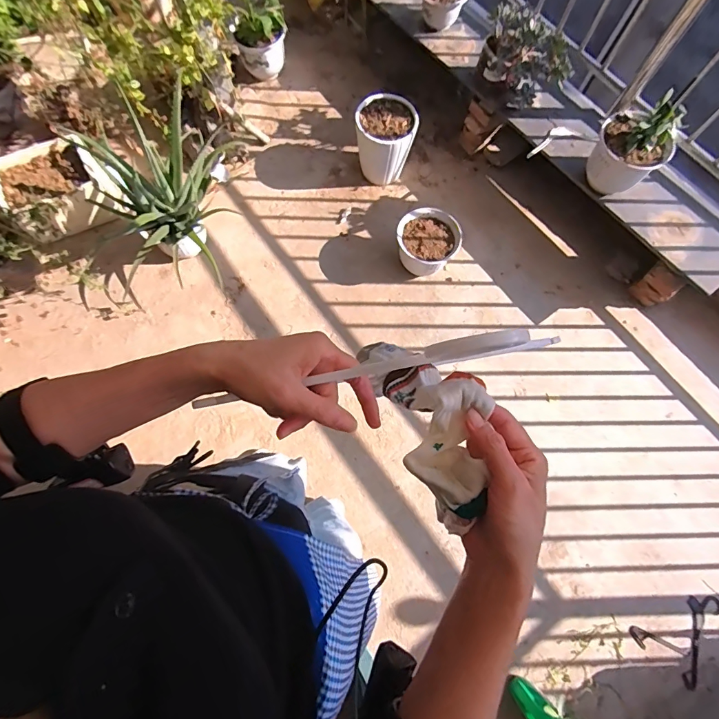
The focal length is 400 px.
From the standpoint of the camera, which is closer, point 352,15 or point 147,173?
point 147,173

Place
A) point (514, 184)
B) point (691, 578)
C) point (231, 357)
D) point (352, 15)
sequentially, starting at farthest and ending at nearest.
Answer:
point (352, 15), point (514, 184), point (691, 578), point (231, 357)

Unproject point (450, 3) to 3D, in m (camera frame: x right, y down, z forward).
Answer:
(0.361, -1.409, 1.589)

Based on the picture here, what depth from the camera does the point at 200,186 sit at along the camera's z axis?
4.773ft

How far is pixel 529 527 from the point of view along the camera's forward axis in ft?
0.951

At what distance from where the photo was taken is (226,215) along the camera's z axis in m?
1.751

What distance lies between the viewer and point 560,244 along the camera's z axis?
5.466 feet

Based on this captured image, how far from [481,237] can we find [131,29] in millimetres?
1495

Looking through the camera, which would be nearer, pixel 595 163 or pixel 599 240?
pixel 595 163

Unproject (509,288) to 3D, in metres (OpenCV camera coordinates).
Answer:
(0.607, -0.286, 1.626)

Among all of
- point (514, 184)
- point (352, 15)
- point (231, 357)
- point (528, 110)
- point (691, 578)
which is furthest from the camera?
point (352, 15)

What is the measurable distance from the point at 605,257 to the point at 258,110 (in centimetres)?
171.6

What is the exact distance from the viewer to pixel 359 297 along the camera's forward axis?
1618 millimetres

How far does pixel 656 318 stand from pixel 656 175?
55.5 centimetres

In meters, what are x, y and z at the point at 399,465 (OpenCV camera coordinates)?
(0.138, 0.367, 1.394)

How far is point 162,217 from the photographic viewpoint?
1.466 meters

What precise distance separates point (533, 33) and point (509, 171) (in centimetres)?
48.6

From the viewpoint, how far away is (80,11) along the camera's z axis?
1.372 meters

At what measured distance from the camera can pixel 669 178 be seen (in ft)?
4.821

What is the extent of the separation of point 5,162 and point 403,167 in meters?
1.607

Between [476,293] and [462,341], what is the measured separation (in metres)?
0.201

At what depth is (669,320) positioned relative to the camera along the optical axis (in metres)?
1.652

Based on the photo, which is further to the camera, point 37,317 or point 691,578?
point 37,317
